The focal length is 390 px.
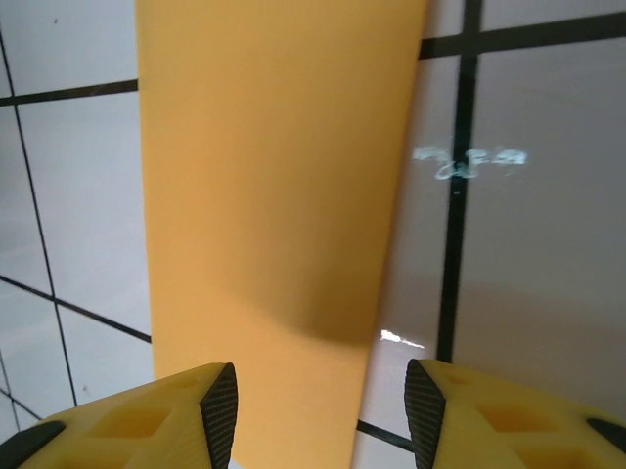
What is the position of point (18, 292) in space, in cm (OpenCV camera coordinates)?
(-17.6, 3.2, 22.8)

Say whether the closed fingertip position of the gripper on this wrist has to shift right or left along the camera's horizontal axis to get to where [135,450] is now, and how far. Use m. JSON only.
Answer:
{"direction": "left", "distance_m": 0.028}

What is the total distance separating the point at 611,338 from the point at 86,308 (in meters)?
0.203

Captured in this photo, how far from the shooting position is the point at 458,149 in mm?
82

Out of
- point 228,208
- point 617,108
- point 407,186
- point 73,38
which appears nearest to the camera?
point 617,108

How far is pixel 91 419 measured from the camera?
2.54 inches

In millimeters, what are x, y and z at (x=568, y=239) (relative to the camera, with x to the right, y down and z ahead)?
(50, 0, 75)

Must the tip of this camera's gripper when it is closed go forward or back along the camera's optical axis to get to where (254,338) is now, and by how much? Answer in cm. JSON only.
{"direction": "forward", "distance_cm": 3.6}

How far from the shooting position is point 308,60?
0.095 metres

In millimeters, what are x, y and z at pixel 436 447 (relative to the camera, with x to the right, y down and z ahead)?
(24, 41, 75)

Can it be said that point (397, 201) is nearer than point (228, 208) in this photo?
Yes

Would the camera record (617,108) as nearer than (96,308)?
Yes

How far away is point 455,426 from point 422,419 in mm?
21

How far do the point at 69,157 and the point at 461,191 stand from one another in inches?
6.28

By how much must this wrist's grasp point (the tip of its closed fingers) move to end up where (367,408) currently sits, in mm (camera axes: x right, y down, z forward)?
(14, 15, 18)

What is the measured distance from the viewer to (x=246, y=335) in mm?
130

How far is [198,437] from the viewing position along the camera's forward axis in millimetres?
70

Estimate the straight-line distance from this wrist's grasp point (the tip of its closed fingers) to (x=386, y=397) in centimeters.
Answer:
2.5

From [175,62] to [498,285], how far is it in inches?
4.37

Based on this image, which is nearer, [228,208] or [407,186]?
[407,186]

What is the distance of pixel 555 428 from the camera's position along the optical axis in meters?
0.061

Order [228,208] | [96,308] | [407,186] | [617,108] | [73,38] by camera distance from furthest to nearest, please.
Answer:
[96,308]
[73,38]
[228,208]
[407,186]
[617,108]

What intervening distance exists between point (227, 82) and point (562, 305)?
0.101 meters

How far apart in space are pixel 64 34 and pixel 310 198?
0.123 meters

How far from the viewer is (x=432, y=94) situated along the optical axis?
0.082 meters

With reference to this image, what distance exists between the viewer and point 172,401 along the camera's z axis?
2.78 inches

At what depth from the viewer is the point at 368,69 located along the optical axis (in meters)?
0.088
